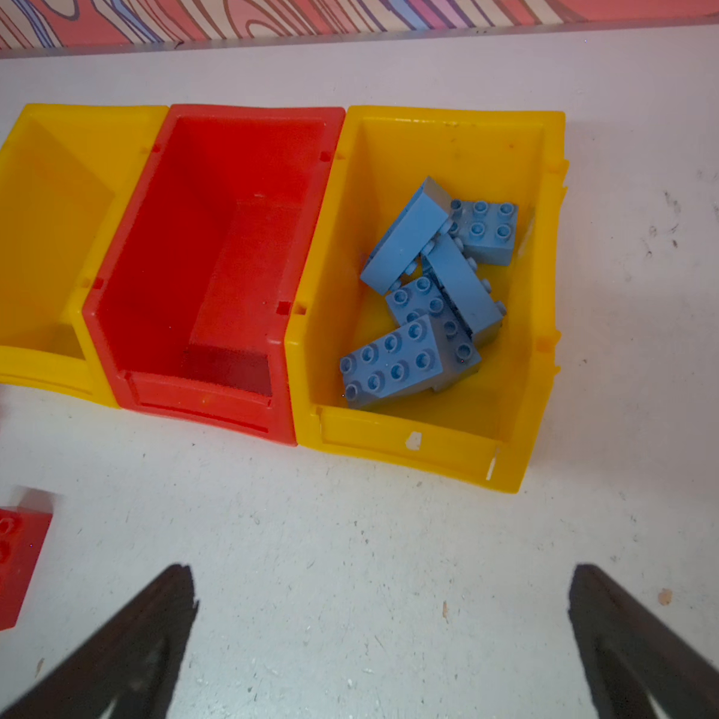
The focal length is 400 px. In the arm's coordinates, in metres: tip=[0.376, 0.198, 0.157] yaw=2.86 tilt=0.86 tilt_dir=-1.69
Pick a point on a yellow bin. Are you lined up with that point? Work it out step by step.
Yellow bin: pixel (547, 280)
Spot straight below the gripper: (421, 550)
Error right in the image ~ 0.068 m
Error up in the image ~ 0.108 m
Image right, in the arm's axes = (cos(yaw), sin(yaw)) = (cos(2.86), sin(2.86)) = (-0.961, 0.278)
Image up, in the arm's axes = (-sin(yaw), cos(yaw)) = (-0.278, -0.961)
Move = error right * image right + error up * image up = 0.068 * (-0.961, 0.278) + 0.108 * (-0.278, -0.961) = (-0.095, -0.085) m
Target = tip + move = (0.376, 0.198) + (-0.095, -0.085) = (0.281, 0.113) m
Length of the move = sqrt((-0.095)**2 + (-0.085)**2) = 0.127 m
Lined up (within 0.02 m)? 0.127 >= 0.02, so no
